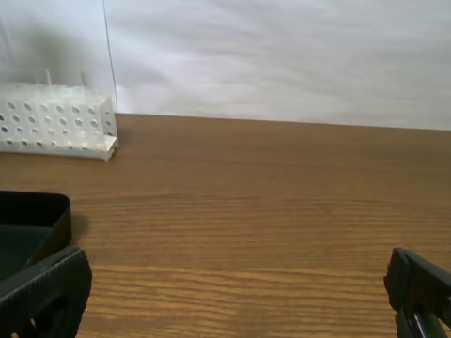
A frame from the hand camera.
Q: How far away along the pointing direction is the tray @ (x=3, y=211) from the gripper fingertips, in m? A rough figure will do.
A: Approx. 0.16 metres.
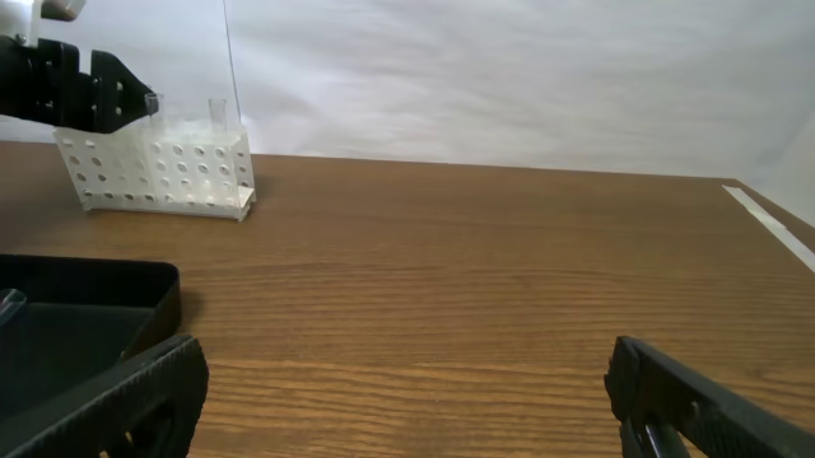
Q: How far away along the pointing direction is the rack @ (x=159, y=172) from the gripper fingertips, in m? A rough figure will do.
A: Approx. 0.32 metres.
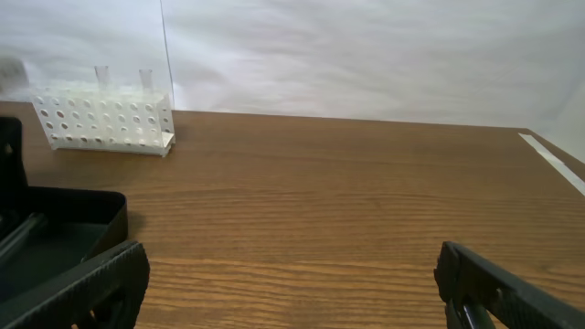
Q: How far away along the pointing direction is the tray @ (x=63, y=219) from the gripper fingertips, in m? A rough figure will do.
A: Approx. 0.16 metres.
